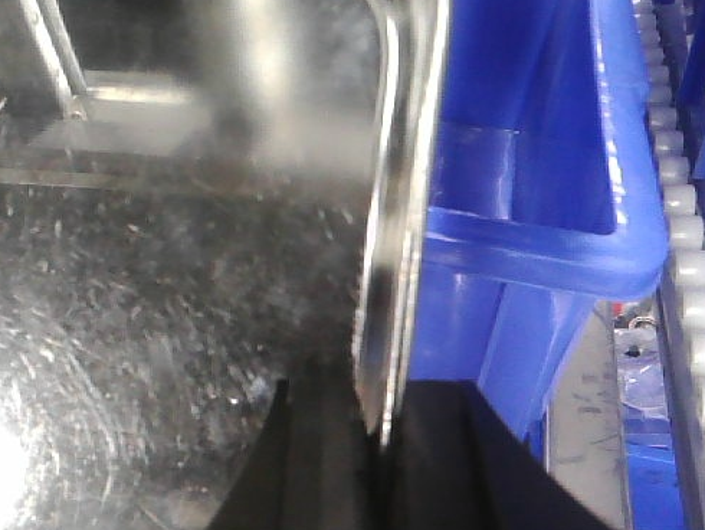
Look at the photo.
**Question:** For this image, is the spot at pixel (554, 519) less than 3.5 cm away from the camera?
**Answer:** No

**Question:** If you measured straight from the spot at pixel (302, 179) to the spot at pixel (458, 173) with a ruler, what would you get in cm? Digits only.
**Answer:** 44.9

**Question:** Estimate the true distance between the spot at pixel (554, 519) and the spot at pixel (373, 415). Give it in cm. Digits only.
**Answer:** 3.3

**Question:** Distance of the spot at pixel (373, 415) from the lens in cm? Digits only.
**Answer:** 10.7

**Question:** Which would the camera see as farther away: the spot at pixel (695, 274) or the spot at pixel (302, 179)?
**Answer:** spot at pixel (695, 274)

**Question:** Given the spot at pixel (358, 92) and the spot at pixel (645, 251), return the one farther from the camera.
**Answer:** spot at pixel (645, 251)

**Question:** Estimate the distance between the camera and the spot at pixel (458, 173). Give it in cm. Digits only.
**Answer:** 58.7

